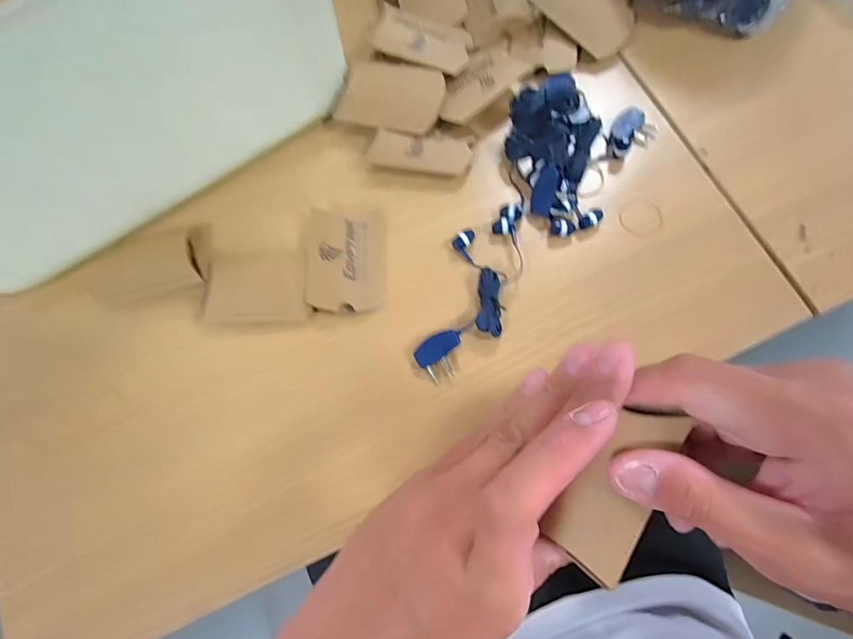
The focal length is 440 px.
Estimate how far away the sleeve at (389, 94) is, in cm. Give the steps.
Edges: (343, 88), (442, 105)
Physical size ≈ 8.3 cm
Apparent size = √((442 - 343)² + (105 - 88)²) = 100 px
Depth = focal length · physical size / apparent size = 440 · 8.3 / 100 = 36.5 cm
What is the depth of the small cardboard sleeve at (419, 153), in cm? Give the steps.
Edges: (369, 147), (473, 158)
Physical size ≈ 8.5 cm
Apparent size = √((473 - 369)² + (158 - 147)²) = 105 px
Depth = focal length · physical size / apparent size = 440 · 8.5 / 105 = 35.6 cm
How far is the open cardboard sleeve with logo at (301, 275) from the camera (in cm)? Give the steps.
Edges: (206, 270), (385, 262)
Physical size ≈ 13.7 cm
Apparent size = √((385 - 206)² + (270 - 262)²) = 179 px
Depth = focal length · physical size / apparent size = 440 · 13.7 / 179 = 33.7 cm
